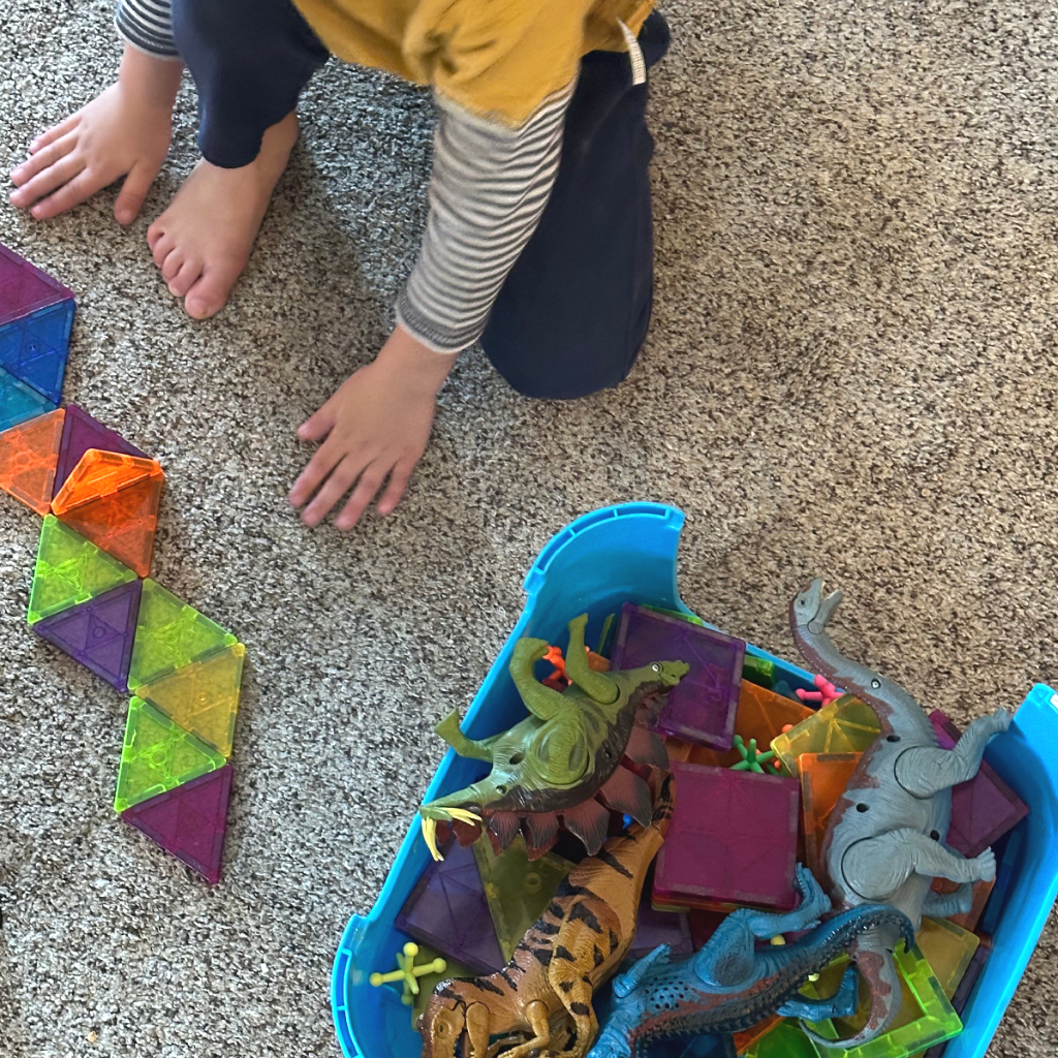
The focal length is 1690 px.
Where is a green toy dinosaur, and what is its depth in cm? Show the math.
Location: (559, 755)
Opposite edges: (434, 854), (684, 662)
Span in pixels = sqrt((684 - 434)^2 + (854 - 662)^2) = 315 px
Physical span ≈ 18.0 cm
Distance = focal length * physical span / span in pixels = 1690 * 18.0 / 315 = 96.6 cm
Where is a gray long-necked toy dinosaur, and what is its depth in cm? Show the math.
Location: (892, 810)
Opposite edges: (838, 591), (892, 1020)
Span in pixels = sqrt((892 - 838)^2 + (1020 - 591)^2) = 432 px
Physical span ≈ 25.0 cm
Distance = focal length * physical span / span in pixels = 1690 * 25.0 / 432 = 97.8 cm
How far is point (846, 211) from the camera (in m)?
1.250
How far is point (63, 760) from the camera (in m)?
1.139
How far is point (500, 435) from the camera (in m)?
1.203
